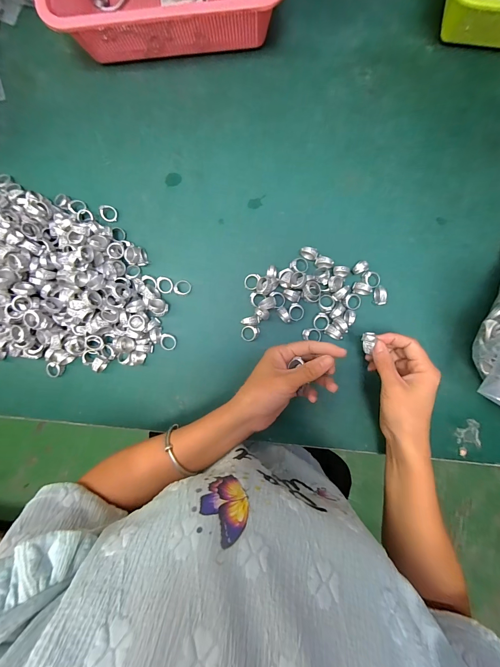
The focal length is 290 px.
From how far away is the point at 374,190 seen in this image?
394mm

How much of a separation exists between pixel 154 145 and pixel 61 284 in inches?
9.19

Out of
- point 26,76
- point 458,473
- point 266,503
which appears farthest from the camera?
point 458,473

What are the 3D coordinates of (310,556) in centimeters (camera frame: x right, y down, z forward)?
(4.2, 15.3, 20.0)

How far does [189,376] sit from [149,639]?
26.1cm

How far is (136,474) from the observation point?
31.2 cm

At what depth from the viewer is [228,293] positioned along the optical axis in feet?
1.280

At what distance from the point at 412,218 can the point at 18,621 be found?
1.729 ft

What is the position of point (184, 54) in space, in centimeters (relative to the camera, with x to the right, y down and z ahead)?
(-9.5, -40.6, 42.5)

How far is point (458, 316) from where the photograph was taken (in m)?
0.379

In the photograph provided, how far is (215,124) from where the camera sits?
41.1 cm

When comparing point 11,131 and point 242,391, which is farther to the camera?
point 11,131

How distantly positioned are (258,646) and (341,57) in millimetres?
616

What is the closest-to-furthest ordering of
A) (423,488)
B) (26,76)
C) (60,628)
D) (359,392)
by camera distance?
(60,628) → (423,488) → (359,392) → (26,76)

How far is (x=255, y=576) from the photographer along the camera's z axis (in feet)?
0.603

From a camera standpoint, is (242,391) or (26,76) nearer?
(242,391)

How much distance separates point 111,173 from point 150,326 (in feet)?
0.760

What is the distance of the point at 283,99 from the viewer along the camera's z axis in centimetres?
40.5

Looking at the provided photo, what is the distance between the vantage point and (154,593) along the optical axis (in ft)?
0.561

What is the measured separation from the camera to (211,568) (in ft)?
0.592

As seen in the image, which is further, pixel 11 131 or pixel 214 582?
pixel 11 131

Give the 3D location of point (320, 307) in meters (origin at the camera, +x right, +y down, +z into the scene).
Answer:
(0.092, -0.034, 0.379)

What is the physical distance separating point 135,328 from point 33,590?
0.248 metres
